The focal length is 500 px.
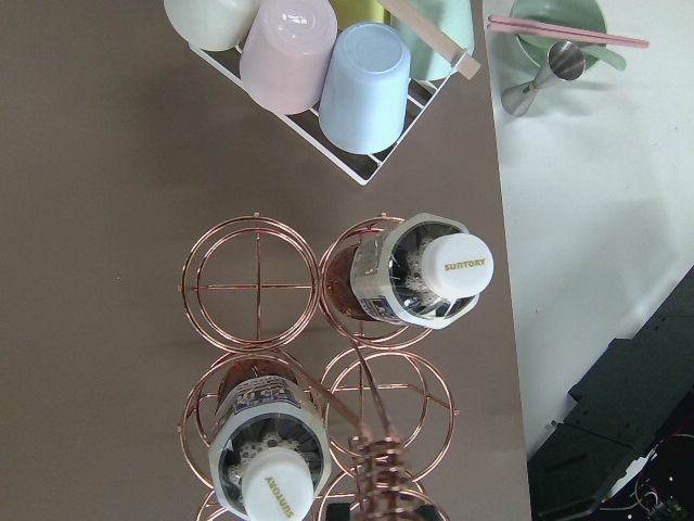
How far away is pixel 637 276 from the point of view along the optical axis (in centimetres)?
68.3

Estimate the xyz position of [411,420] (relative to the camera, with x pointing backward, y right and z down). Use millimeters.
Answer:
(-510, 65, 159)

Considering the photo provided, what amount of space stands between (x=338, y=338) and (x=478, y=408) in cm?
16.4

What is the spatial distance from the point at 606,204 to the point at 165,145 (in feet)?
1.85

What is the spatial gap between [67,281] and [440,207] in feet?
1.22

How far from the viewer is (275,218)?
1.655ft

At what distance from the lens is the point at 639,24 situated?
72.0 cm

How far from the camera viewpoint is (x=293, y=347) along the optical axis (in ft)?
1.63

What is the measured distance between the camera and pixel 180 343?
478 mm

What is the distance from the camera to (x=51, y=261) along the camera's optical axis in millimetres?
464

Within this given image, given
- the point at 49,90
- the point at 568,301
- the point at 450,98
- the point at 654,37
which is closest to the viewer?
the point at 49,90

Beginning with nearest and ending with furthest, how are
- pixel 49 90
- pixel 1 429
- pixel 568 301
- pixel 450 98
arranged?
pixel 1 429
pixel 49 90
pixel 450 98
pixel 568 301

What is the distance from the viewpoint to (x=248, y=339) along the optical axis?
0.49m

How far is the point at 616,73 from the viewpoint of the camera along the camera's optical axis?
70.5 centimetres

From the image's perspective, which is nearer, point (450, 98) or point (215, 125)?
point (215, 125)

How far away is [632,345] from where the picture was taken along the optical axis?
2.062 feet

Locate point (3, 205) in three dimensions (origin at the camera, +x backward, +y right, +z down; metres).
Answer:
(-0.461, -0.315, -0.053)

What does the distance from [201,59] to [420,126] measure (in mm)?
235

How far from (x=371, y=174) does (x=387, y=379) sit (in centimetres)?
21.0

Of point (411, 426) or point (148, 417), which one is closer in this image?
point (148, 417)

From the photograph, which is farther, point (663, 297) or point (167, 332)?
point (663, 297)

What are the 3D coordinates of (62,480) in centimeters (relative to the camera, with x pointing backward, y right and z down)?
(-44.9, -25.5, 19.4)

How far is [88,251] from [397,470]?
34.7 cm
